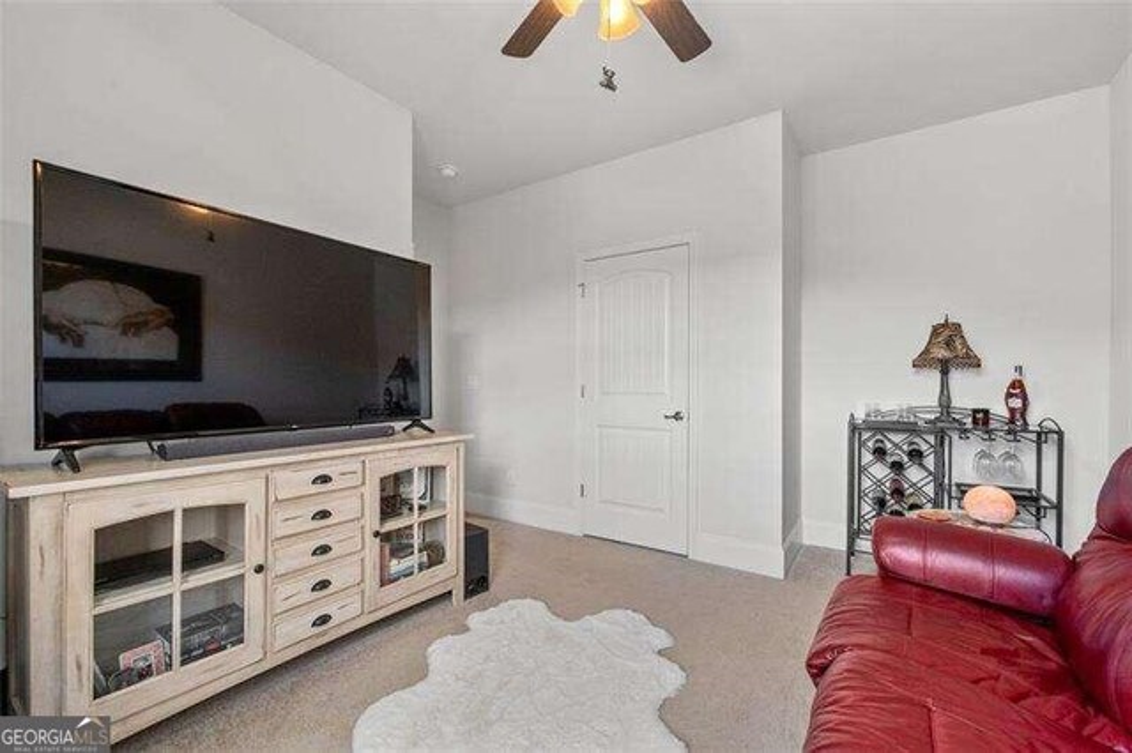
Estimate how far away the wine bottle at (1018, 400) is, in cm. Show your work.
Opposite edges: (1014, 365), (1024, 428)
True size: about 34.1 cm
Size in pixels = sqrt((1024 - 1014)^2 + (428 - 365)^2) = 64 px
Focal length: about 520 px
Distance from the camera = focal length * true size / size in pixels = 520 * 34.1 / 64 = 277.1 cm
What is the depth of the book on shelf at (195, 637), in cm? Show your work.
Opposite edges: (160, 638), (243, 609)
True size: about 29.0 cm
Size in pixels = sqrt((243 - 160)^2 + (638 - 609)^2) = 88 px
Distance from the camera = focal length * true size / size in pixels = 520 * 29.0 / 88 = 171.4 cm
